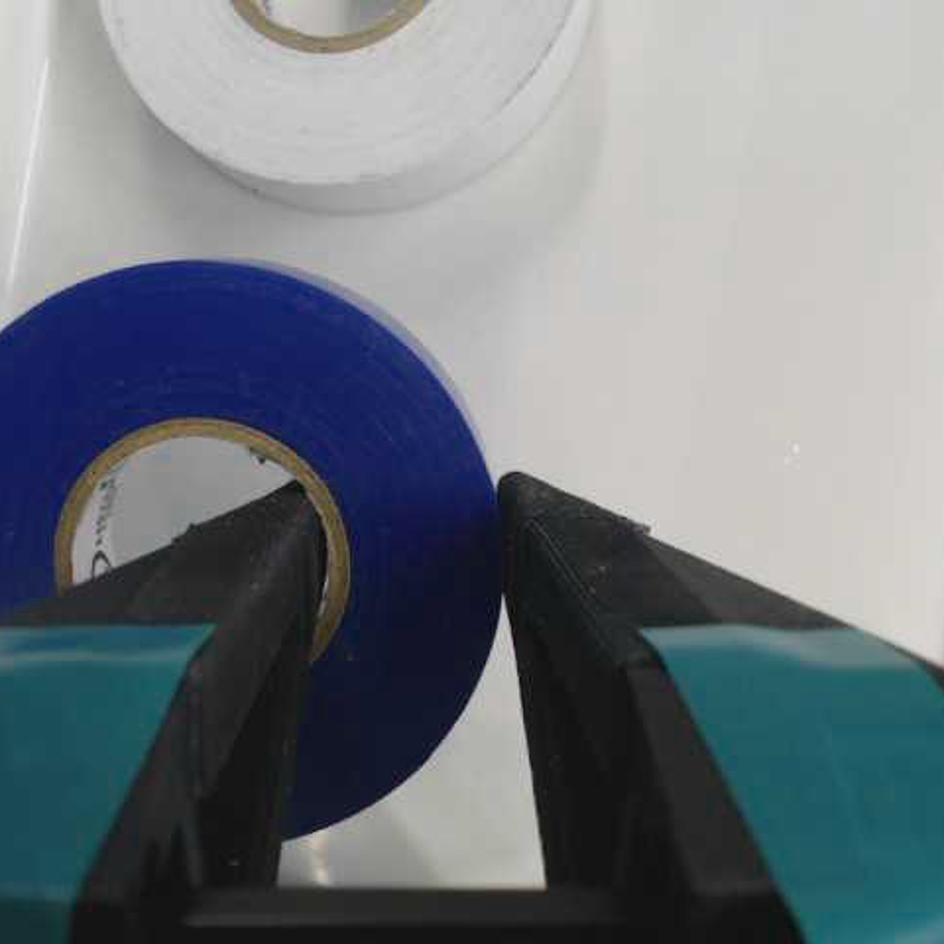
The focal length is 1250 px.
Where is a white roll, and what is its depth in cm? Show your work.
Location: (384, 117)
Opposite edges: (150, 106), (549, 106)
Size in the image = 549 - 150 = 399 px
Real size ≈ 6.1 cm
Distance = focal length · real size / size in the image = 1250 · 6.1 / 399 = 19.1 cm
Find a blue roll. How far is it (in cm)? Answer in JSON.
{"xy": [270, 353], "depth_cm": 12.5}
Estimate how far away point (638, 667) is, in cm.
7.7
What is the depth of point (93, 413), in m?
0.127
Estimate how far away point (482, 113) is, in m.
0.177
